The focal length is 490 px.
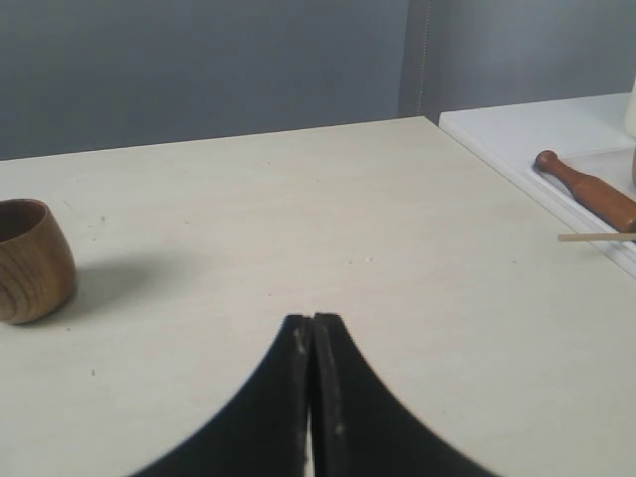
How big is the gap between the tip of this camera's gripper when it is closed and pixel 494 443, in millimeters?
221

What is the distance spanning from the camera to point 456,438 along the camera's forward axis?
0.291 m

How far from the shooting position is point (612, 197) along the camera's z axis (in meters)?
0.453

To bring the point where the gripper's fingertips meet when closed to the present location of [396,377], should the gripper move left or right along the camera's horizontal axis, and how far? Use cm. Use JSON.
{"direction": "right", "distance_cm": 5.3}

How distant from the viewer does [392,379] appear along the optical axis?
32.7cm

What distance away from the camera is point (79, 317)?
0.379 m

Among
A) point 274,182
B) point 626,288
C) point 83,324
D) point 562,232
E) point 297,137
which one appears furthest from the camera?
point 297,137

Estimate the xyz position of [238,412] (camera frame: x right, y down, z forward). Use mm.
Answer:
(-12, 29, 75)

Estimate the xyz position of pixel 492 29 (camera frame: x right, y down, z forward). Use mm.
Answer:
(360, -389, 1014)

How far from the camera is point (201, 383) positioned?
1.066 ft

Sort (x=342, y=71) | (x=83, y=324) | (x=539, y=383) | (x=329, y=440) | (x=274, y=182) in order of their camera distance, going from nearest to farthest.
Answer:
(x=329, y=440) → (x=539, y=383) → (x=83, y=324) → (x=274, y=182) → (x=342, y=71)

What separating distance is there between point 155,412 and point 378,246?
0.764 feet

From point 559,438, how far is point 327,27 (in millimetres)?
781

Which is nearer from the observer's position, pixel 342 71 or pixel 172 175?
pixel 172 175

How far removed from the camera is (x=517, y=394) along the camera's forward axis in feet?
1.039

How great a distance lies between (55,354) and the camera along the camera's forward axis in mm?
348

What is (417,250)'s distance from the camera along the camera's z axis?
1.463ft

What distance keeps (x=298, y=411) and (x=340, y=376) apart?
1.3 cm

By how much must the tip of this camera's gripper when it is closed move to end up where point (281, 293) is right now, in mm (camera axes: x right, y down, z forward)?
(-28, 29, 279)

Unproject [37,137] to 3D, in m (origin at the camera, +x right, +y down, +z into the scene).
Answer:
(-0.470, -0.136, 0.832)

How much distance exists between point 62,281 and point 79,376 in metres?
0.077

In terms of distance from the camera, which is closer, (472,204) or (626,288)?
(626,288)

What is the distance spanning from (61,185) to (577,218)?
543 millimetres

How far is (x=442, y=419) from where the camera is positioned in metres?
0.301

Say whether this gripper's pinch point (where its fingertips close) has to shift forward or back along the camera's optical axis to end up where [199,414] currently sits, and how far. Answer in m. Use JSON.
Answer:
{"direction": "forward", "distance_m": 0.185}

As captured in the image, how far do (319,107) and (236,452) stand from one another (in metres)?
0.940

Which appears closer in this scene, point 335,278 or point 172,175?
point 335,278
